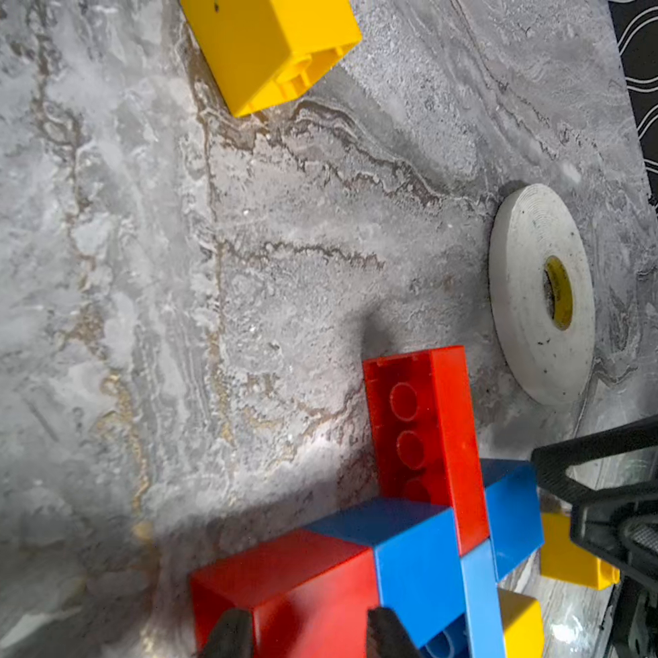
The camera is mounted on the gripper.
<question>If the arm drove the camera straight at either of the white disc or the yellow brick at 522,616 at the same speed, which would leave more time to stop before impact?</question>
<answer>the white disc</answer>
<question>Turn the image a quarter turn anticlockwise: which of the white disc or the yellow brick at 522,616 is then nearer the right-hand edge?</question>
<answer>the yellow brick</answer>
<question>Should the camera pan left to bring the white disc to the centre of the shot?</question>
<answer>no</answer>
<question>If a cursor moved straight across the picture from left to right, would it pass the red-and-blue lego bar before the yellow brick at 522,616?</question>
<answer>yes</answer>
<question>Is the yellow brick at 522,616's pixel column index in the image higher than the red-and-blue lego bar's?</question>
<answer>yes</answer>
<question>A gripper starting at the camera moves straight at a fixed speed. Which of the red-and-blue lego bar or the white disc takes more time to reach?</question>
<answer>the white disc</answer>
